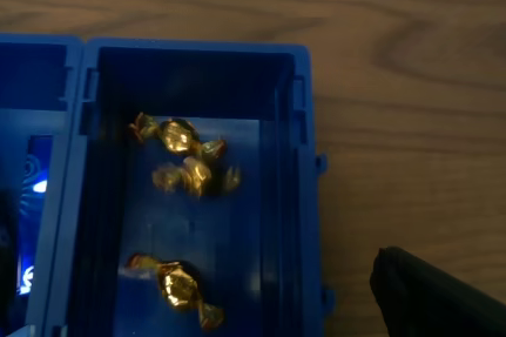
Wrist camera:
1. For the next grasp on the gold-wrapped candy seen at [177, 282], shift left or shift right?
left
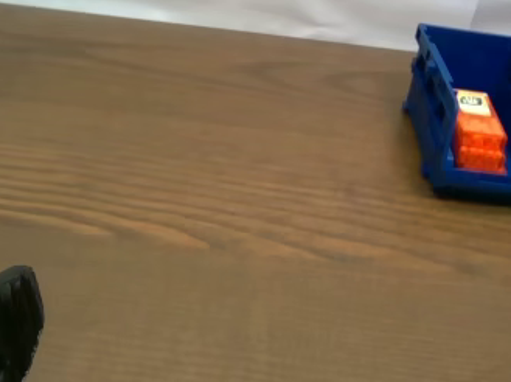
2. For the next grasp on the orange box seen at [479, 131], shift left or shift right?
right
